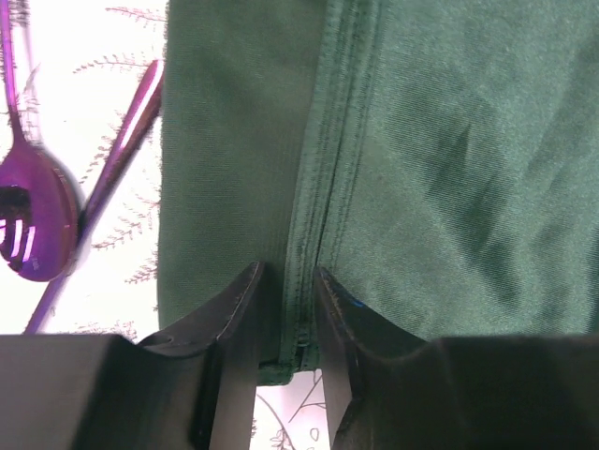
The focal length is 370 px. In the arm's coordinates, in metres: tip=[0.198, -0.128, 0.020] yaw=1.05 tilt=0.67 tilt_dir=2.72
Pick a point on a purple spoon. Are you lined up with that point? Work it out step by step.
Purple spoon: at (38, 199)
Going straight down, the gripper lands at: (288, 272)
Offset right in the picture ≈ -0.097 m
Offset up in the picture ≈ 0.031 m
Picture right, in the arm's axes = (cos(yaw), sin(yaw)) = (cos(1.05), sin(1.05)) = (0.498, 0.867)
Picture up, in the arm's axes = (-sin(yaw), cos(yaw)) = (-0.867, 0.498)
Move = offset right * picture right + offset up * picture up = -0.097 * (0.498, 0.867) + 0.031 * (-0.867, 0.498) = (-0.075, -0.069) m
Target = tip + move = (0.198, -0.128) + (-0.075, -0.069) = (0.123, -0.197) m
Distance to move = sqrt((-0.075)^2 + (-0.069)^2) = 0.102 m
Lined up (within 0.02 m)? 0.102 >= 0.02, so no
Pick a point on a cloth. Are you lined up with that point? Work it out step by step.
Cloth: at (421, 163)
Going straight down, the gripper lands at: (288, 272)
Offset right in the picture ≈ 0.051 m
Offset up in the picture ≈ 0.044 m
Picture right, in the arm's axes = (cos(yaw), sin(yaw)) = (cos(1.05), sin(1.05)) = (0.498, 0.867)
Picture up, in the arm's axes = (-sin(yaw), cos(yaw)) = (-0.867, 0.498)
Move = offset right * picture right + offset up * picture up = 0.051 * (0.498, 0.867) + 0.044 * (-0.867, 0.498) = (-0.013, 0.066) m
Target = tip + move = (0.198, -0.128) + (-0.013, 0.066) = (0.185, -0.062) m
Distance to move = sqrt((-0.013)^2 + 0.066^2) = 0.067 m
Lined up (within 0.02 m)? 0.067 >= 0.02, so no
